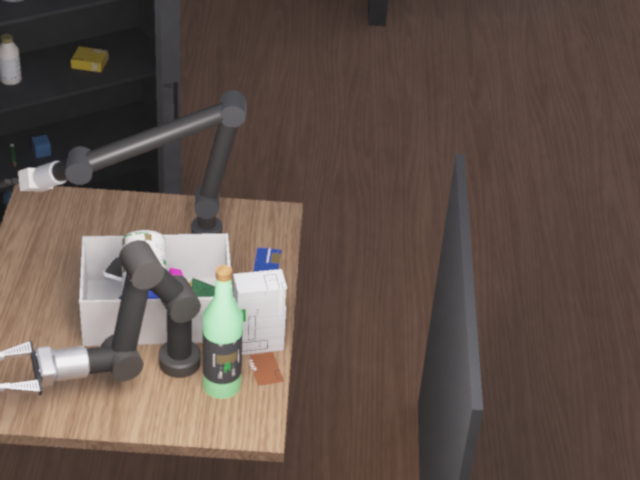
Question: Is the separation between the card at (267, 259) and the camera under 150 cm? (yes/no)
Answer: No

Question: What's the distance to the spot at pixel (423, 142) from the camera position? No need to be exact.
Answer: 447 cm

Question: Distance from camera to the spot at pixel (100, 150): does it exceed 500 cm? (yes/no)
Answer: No

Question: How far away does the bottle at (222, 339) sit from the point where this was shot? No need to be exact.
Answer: 255 cm

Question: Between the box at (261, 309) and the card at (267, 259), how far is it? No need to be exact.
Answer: 31 cm

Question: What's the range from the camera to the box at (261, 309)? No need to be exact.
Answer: 268 cm

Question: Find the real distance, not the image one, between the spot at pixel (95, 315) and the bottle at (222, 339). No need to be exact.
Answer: 30 cm

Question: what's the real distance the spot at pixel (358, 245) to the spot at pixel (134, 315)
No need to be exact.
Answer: 159 cm

